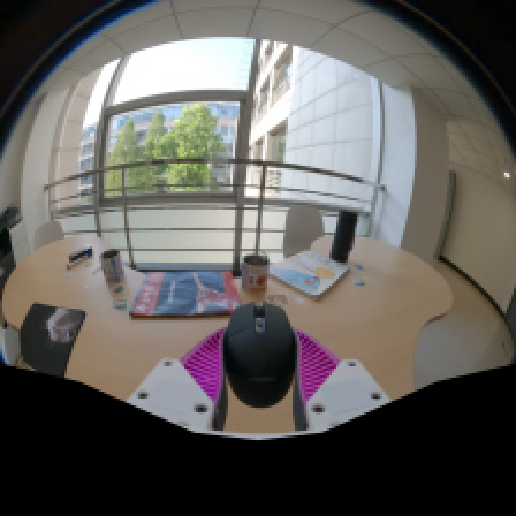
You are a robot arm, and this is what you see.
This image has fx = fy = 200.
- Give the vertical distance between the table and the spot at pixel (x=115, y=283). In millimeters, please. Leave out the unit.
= 0
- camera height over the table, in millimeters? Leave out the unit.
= 320
